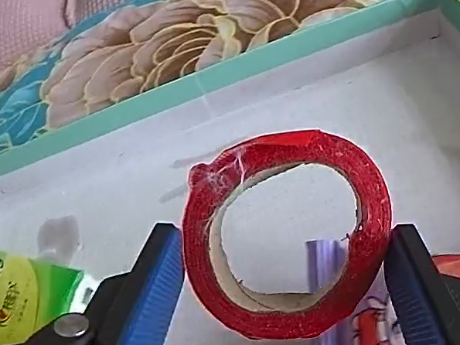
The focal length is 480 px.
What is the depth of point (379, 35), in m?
0.221
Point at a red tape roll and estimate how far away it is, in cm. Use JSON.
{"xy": [260, 315], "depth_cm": 11.2}
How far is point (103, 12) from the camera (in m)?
0.356
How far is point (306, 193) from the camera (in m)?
0.195
